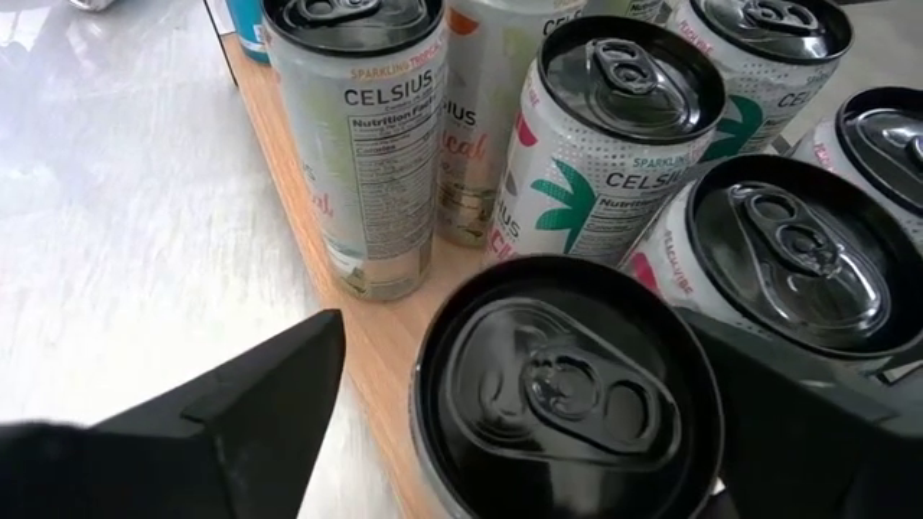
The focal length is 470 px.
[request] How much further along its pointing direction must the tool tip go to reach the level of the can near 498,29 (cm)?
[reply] 8.3 centimetres
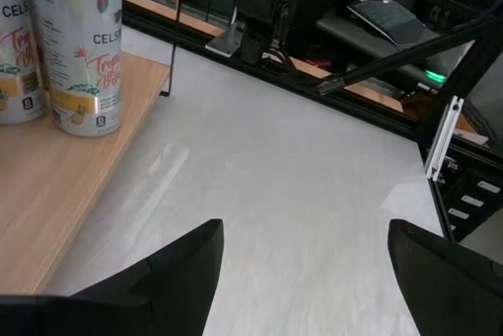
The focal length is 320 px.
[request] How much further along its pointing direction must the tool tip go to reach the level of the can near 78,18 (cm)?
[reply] 14.7 centimetres
